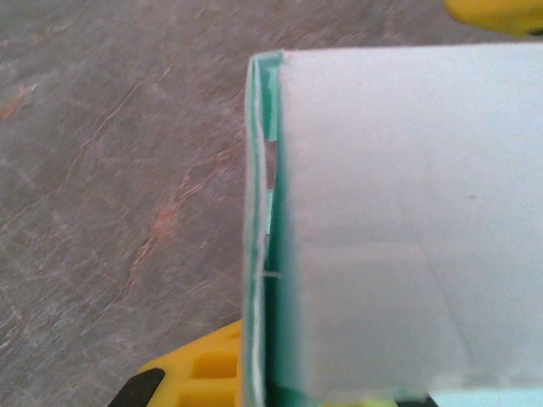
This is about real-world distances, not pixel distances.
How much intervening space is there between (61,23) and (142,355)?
19.5 centimetres

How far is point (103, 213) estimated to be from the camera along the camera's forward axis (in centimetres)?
14.7

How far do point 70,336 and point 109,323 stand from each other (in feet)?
0.044

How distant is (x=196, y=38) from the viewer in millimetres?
209

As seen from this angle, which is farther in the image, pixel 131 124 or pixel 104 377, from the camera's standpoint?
pixel 131 124

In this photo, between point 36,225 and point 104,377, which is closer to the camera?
point 104,377

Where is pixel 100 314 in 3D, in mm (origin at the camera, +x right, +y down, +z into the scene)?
(-65, 43, 128)

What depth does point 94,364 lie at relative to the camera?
0.396ft

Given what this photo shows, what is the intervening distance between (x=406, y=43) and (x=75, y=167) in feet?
0.761

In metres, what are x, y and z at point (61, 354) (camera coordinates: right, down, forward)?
(-0.075, 0.055, 0.120)

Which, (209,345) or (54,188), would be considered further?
(54,188)

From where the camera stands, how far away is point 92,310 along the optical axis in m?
0.128

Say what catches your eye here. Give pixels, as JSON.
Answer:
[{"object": "card", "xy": [399, 230]}]

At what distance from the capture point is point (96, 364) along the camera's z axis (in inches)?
4.75

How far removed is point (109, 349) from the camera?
0.123 metres

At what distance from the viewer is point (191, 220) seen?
152 mm

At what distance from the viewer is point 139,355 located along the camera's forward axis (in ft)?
0.407

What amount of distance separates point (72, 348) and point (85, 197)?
0.064 m
